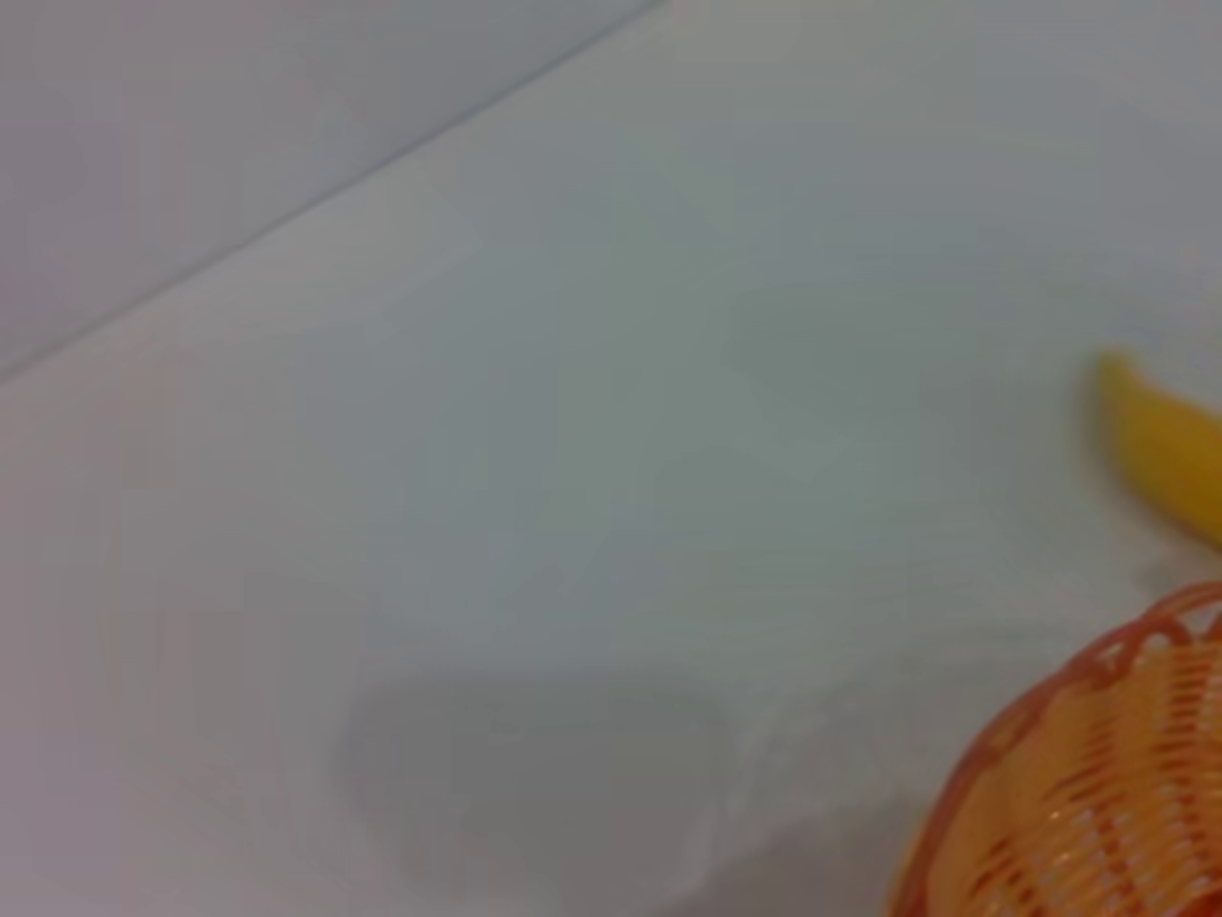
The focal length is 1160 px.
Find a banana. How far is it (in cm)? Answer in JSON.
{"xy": [1165, 449], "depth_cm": 40.8}
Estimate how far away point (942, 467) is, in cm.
41.6
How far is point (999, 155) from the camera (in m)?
0.56
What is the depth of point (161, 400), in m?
0.40
